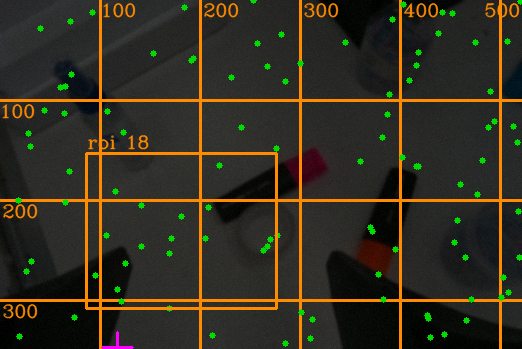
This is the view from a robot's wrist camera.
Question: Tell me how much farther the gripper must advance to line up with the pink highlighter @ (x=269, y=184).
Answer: 0.141m

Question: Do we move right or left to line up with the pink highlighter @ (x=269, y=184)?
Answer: right

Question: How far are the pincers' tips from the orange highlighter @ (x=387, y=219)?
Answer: 0.190m

